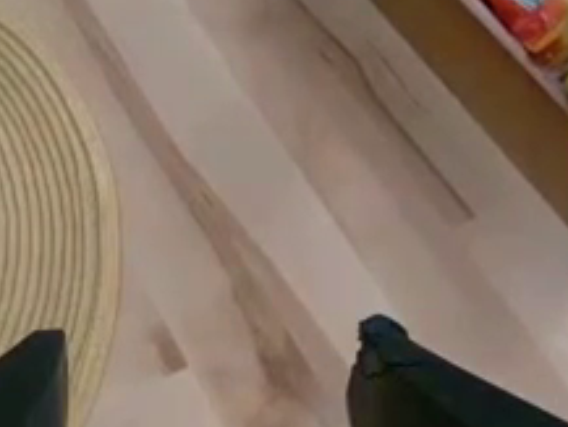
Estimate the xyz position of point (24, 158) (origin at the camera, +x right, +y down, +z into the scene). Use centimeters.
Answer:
(-11.8, -2.5, 37.6)

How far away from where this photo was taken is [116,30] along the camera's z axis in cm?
42.1

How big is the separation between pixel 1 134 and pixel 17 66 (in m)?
0.039

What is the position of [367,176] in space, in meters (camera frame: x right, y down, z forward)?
(0.036, -0.017, 0.397)

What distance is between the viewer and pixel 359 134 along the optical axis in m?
0.408

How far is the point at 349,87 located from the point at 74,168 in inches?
5.42

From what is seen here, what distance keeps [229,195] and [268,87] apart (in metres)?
0.063

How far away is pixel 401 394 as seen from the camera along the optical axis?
0.299 feet

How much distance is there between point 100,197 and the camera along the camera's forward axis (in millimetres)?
371

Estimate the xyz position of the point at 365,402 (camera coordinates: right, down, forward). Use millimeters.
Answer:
(9, 22, 102)

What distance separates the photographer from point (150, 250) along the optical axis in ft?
1.197

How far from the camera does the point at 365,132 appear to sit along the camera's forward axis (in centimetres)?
40.8

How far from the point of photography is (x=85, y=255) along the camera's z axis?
1.170 feet

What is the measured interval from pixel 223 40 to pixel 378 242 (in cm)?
12.9

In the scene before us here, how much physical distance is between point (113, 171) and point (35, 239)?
0.159ft

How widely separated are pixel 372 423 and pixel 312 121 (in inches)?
12.33

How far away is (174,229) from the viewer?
37.1 centimetres

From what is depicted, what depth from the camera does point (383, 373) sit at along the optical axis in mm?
97
